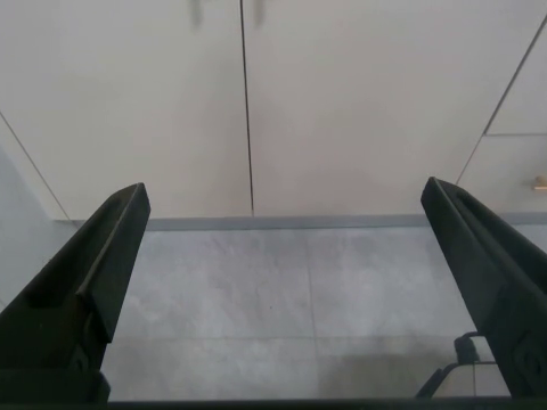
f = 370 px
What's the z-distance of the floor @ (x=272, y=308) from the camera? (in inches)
33.0 inches.

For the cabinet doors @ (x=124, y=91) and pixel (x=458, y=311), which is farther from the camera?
Pixel (x=458, y=311).

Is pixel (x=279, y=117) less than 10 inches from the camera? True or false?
False.

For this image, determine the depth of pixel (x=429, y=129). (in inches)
26.4 inches.

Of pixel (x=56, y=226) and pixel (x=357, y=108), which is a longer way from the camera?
Pixel (x=56, y=226).

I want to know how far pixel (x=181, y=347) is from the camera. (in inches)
30.6 inches.

